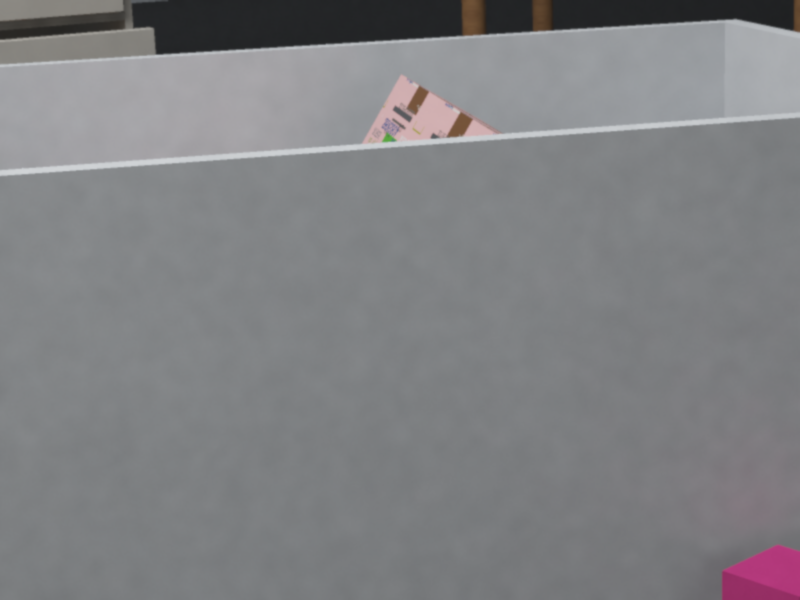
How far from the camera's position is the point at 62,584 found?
0.693 meters

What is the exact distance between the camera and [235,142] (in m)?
1.056

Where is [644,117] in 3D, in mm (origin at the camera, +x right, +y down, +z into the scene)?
(155, -116, 1105)

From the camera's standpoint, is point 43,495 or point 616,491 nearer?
point 43,495

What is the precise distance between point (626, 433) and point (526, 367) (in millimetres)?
54

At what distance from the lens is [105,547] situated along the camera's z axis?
69.3 cm

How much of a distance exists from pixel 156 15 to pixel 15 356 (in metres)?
3.433

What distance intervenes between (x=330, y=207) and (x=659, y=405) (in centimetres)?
16.5

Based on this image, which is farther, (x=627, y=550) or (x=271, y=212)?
(x=627, y=550)

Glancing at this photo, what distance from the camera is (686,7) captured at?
3.661 meters

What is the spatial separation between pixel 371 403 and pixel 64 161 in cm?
40.5

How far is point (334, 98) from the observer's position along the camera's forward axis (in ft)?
3.485

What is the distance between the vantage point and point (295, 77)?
1.054m

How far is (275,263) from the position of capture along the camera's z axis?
680mm

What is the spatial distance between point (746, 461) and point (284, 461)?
0.651ft

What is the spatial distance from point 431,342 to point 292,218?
0.077 meters

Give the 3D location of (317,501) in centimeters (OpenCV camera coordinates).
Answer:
(-3.3, 8.2, 70.6)

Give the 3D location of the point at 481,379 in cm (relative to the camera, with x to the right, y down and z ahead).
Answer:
(3.3, 3.2, 70.9)

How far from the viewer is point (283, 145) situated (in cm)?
106.3

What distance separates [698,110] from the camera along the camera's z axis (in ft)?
3.647
